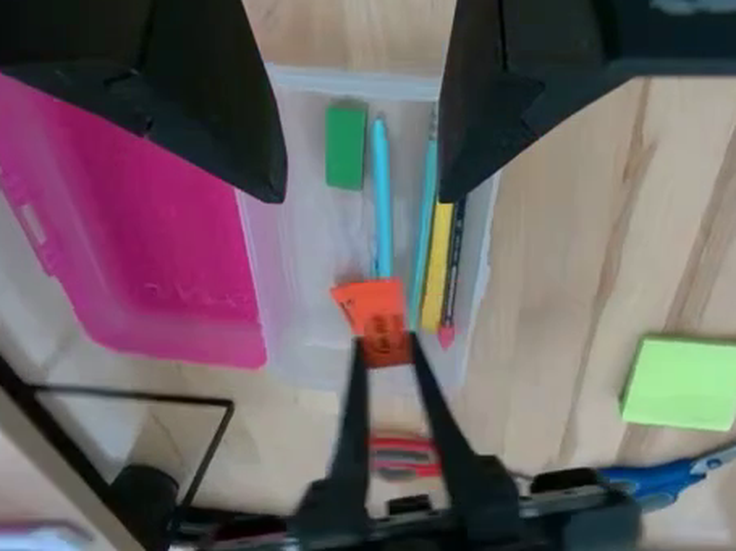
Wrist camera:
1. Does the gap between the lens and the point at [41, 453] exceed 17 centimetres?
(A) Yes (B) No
(A)
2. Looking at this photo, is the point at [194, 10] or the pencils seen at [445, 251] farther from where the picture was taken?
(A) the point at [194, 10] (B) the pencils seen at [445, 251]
(B)
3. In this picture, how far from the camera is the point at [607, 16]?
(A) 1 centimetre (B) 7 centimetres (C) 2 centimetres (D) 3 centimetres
(D)
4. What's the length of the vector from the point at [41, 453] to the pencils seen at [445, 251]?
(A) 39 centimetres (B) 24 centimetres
(B)
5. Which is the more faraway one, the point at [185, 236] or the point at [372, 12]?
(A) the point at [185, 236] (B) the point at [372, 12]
(A)
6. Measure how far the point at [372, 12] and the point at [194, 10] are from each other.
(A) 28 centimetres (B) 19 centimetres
(B)
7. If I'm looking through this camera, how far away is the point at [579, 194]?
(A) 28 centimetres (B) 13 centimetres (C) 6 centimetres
(A)
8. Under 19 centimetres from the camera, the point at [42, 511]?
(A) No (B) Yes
(A)
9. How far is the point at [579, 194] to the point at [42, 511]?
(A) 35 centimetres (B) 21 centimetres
(A)
